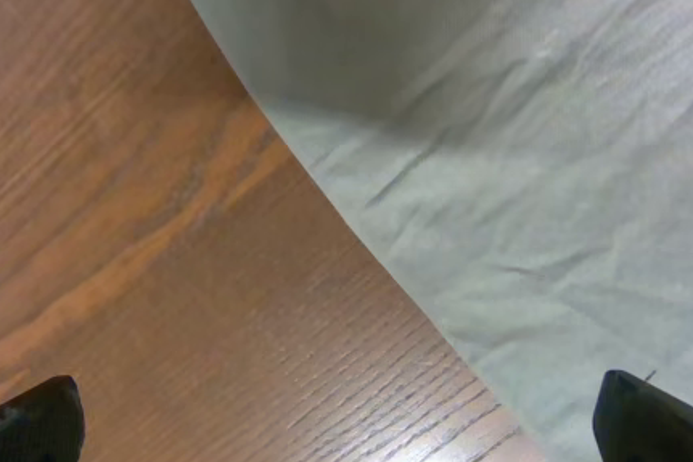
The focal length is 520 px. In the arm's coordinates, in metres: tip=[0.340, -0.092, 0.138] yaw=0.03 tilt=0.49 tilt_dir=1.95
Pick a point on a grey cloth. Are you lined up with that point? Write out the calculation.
Grey cloth: pixel (558, 105)
Spot straight below the gripper: (394, 311)
Gap right in the image ~ 0.068 m
Gap up in the image ~ 0.087 m
Image right, in the arm's axes = (cos(yaw), sin(yaw)) = (cos(0.03), sin(0.03)) = (1.000, 0.030)
Image up, in the arm's axes = (-sin(yaw), cos(yaw)) = (-0.030, 1.000)
Move = gap right * image right + gap up * image up = 0.068 * (1.000, 0.030) + 0.087 * (-0.030, 1.000) = (0.065, 0.089) m
Goal = tip + move = (0.340, -0.092) + (0.065, 0.089) = (0.405, -0.003) m
Distance to move = sqrt(0.065**2 + 0.089**2) = 0.110 m
Lined up (within 0.02 m)? 0.110 >= 0.02, so no
